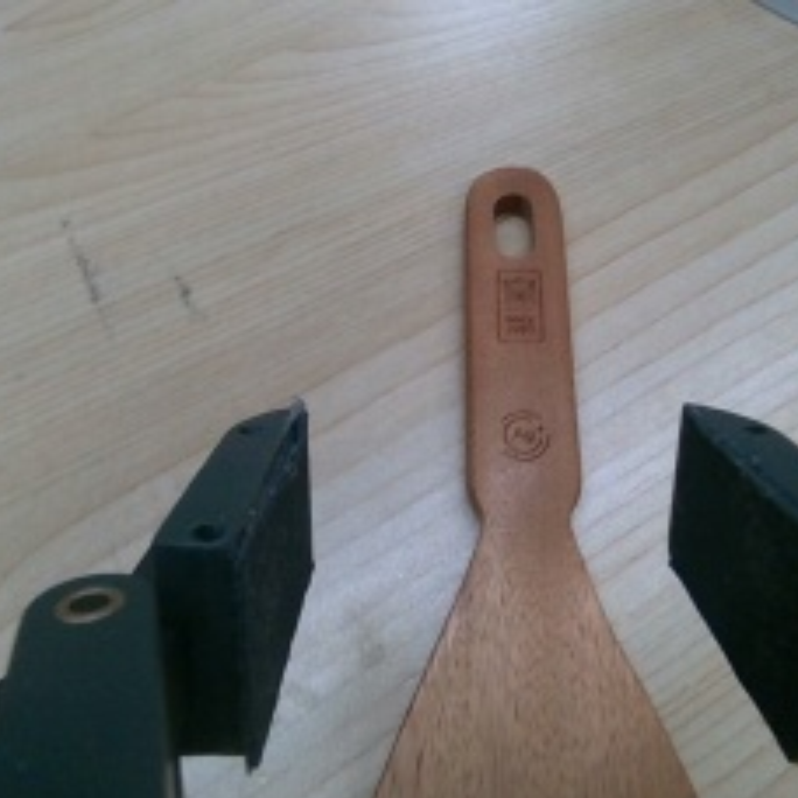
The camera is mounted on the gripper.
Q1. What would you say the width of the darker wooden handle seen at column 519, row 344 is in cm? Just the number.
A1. 2.4

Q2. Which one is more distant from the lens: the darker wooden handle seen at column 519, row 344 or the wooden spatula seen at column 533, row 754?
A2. darker wooden handle

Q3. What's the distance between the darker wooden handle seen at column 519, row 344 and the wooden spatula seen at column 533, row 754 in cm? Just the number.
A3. 8.8

